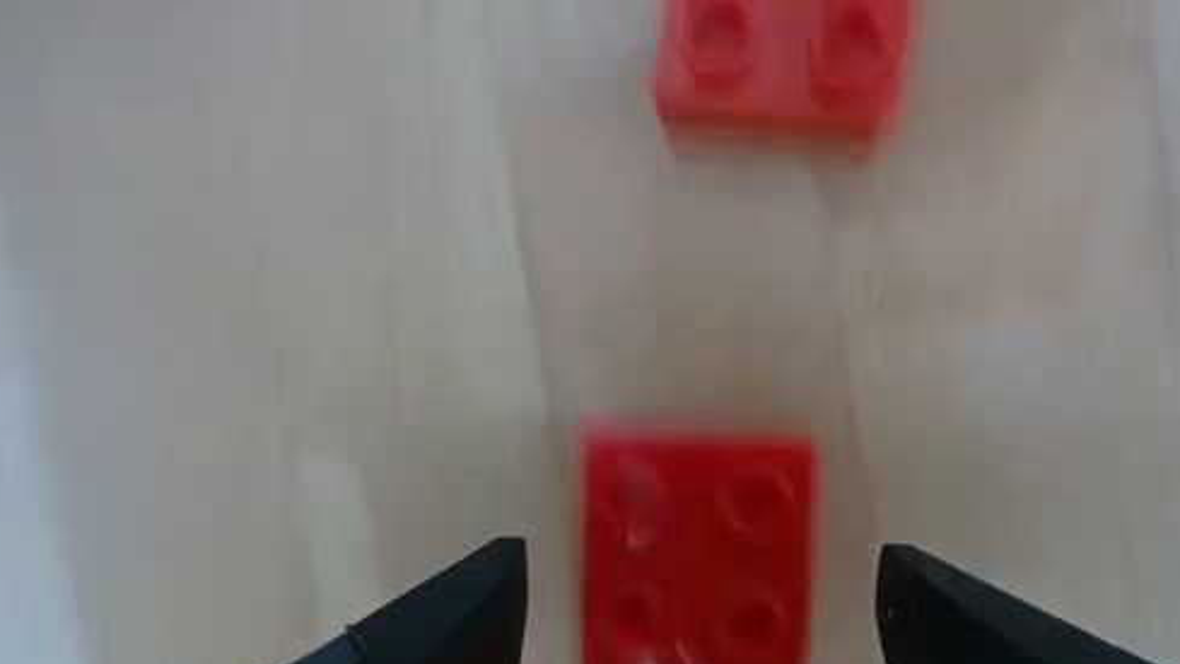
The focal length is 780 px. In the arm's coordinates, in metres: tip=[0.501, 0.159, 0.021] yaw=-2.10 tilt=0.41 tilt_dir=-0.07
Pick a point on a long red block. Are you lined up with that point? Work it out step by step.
Long red block: pixel (696, 641)
Going straight down, the gripper lands at: (696, 579)
Offset right in the image ≈ 0.001 m
Offset up in the image ≈ -0.006 m
Image right, in the arm's axes = (cos(yaw), sin(yaw)) = (cos(-2.10), sin(-2.10)) = (-0.505, -0.863)
Image up, in the arm's axes = (-sin(yaw), cos(yaw)) = (0.863, -0.505)
Move = offset right × image right + offset up × image up = 0.001 × (-0.505, -0.863) + (-0.006) × (0.863, -0.505) = (-0.006, 0.002) m
New position = tip + move = (0.501, 0.159) + (-0.006, 0.002) = (0.495, 0.161) m
Distance to move = √((-0.006)² + 0.002²) = 0.006 m
Lined up (within 0.02 m)? 0.006 < 0.02, so yes
